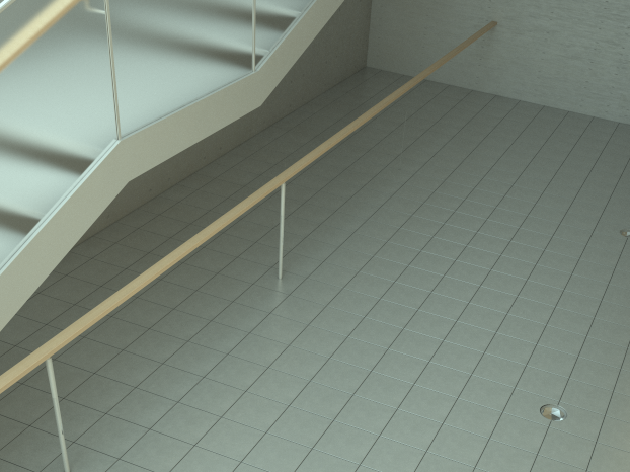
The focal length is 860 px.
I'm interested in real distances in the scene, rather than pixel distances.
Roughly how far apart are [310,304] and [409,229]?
1696mm

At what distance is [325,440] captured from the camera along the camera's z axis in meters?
5.30

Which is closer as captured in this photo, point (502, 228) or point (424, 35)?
point (502, 228)

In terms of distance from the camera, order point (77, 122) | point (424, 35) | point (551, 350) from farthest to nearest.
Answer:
point (424, 35) → point (551, 350) → point (77, 122)

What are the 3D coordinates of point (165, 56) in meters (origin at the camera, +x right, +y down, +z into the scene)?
(-0.83, -0.96, 5.25)

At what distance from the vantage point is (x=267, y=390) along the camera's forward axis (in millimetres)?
5740

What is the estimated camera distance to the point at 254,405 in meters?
5.58

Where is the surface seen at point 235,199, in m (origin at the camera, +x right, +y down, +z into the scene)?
(-0.74, -0.32, 8.42)

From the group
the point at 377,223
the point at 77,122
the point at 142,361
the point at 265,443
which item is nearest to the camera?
the point at 77,122

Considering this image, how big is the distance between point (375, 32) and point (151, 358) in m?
7.41

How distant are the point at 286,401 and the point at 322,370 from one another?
0.46m

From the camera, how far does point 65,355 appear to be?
5.98 m

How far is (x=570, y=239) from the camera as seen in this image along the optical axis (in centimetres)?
813

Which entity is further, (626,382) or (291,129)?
(291,129)

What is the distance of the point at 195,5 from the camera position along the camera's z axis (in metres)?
5.43

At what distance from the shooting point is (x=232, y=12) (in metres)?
5.83

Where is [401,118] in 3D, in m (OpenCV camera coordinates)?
(1.04, -1.35, 10.77)

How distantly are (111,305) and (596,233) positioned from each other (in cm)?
508

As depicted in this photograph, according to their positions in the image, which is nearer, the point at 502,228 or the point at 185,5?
the point at 185,5

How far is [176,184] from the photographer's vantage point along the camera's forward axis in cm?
862

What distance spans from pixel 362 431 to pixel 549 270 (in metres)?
2.93

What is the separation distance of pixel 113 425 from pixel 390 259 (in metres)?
3.08

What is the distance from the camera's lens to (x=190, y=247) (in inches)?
222
